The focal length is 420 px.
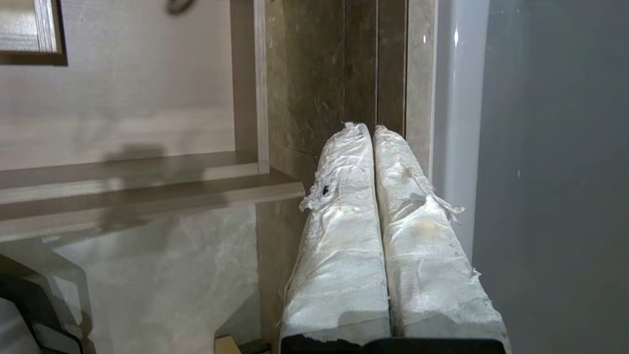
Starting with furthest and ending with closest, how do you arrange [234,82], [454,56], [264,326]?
[264,326] → [234,82] → [454,56]

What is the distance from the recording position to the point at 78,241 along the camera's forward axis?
887 millimetres

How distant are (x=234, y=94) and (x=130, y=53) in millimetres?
171

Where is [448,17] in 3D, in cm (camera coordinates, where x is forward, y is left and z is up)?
(48.8, -16.3, 19.4)

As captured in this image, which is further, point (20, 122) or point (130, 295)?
point (130, 295)

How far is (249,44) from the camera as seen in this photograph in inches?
24.80

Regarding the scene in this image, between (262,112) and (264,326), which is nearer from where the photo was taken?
(262,112)

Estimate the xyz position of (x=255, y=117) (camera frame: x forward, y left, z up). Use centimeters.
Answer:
(65.0, 9.2, 9.3)

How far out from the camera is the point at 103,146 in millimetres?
651

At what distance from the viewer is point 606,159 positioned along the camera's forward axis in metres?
0.895

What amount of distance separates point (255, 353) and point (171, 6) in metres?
0.889

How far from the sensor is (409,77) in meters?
0.502

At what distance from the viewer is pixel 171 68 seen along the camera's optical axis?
26.46 inches

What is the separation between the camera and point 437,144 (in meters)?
0.528

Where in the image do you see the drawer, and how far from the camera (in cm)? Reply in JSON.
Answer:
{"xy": [114, 119], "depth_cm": 65.0}

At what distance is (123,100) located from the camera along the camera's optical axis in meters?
0.651

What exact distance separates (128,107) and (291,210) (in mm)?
369

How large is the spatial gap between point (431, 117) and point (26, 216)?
0.484m
